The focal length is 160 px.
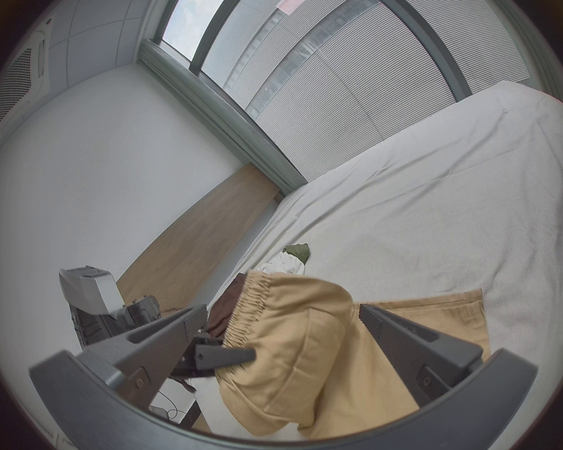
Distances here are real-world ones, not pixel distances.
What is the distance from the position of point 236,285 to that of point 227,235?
504 millimetres

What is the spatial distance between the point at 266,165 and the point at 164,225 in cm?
93.2

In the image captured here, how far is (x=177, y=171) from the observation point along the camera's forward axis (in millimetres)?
1028

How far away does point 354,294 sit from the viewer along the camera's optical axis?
0.298 m

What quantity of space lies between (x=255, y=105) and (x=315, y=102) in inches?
20.46

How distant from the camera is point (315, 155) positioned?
1.222m

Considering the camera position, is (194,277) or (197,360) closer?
(197,360)

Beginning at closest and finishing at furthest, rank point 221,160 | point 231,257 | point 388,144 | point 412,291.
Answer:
point 412,291, point 388,144, point 231,257, point 221,160

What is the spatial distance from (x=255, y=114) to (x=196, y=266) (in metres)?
1.282

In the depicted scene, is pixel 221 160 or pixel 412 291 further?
pixel 221 160

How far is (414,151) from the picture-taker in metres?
0.468

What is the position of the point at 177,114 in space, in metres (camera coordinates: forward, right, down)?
(1.130, -0.967, -1.023)

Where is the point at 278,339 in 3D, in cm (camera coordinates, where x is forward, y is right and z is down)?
(13.4, -0.3, 11.2)

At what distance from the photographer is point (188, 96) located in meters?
1.083

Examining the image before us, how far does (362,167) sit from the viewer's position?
2.419 feet

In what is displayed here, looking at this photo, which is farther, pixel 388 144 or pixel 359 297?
pixel 388 144

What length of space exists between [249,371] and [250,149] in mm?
1422

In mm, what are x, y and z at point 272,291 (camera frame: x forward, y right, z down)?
(166, -10, 73)

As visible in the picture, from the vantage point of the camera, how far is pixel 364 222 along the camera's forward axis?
43.6cm

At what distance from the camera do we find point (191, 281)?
0.832 metres

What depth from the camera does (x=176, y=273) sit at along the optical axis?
2.634 ft

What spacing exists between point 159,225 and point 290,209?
87.6cm

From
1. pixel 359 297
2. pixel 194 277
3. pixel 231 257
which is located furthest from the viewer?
pixel 231 257
